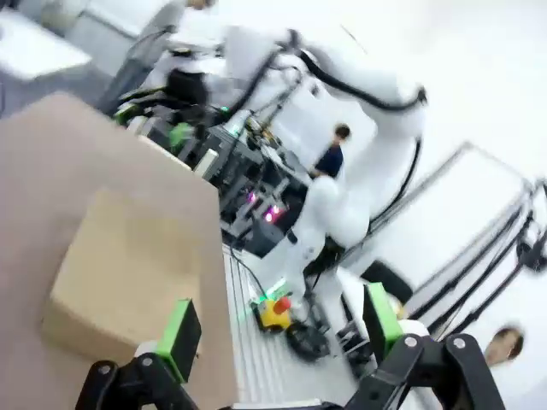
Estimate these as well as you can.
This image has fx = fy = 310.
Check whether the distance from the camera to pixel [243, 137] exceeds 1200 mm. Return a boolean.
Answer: True
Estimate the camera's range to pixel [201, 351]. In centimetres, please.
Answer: 44.1 cm
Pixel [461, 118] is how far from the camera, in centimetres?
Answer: 278.0 cm
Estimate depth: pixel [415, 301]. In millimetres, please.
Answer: 2280 mm
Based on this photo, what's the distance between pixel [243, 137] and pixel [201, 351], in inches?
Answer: 84.6 in
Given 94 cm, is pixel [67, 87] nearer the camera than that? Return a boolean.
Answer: False
